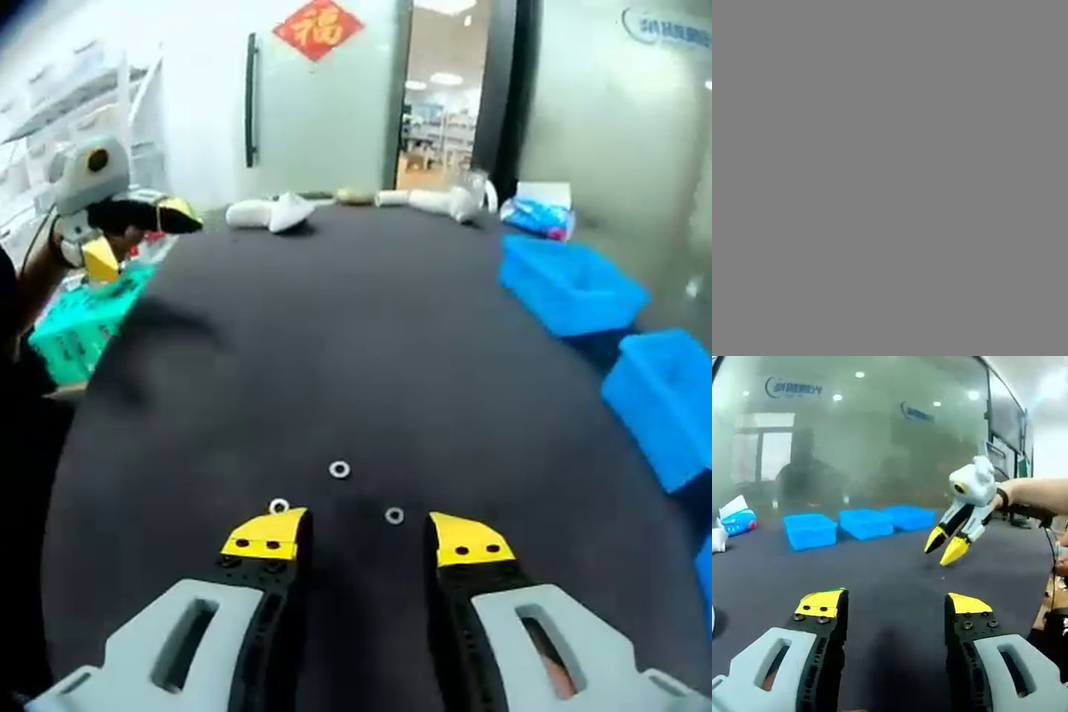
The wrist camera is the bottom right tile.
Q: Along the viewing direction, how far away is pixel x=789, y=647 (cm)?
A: 5.8 centimetres
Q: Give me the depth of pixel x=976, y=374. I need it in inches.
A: 38.0 inches
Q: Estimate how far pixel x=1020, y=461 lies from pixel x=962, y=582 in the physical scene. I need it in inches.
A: 56.7 inches
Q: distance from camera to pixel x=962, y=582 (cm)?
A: 29.4 centimetres
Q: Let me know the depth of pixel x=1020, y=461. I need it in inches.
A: 43.8 inches
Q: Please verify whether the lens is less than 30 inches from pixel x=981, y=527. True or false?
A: true
